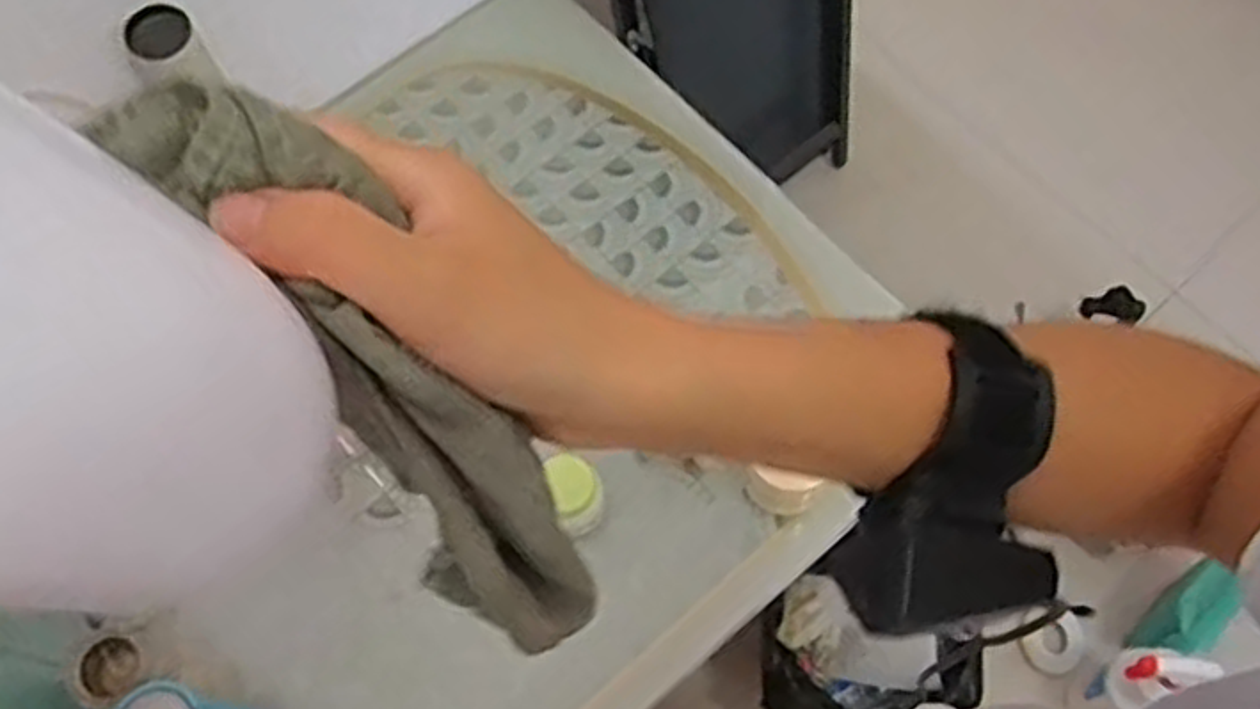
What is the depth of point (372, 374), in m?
0.263
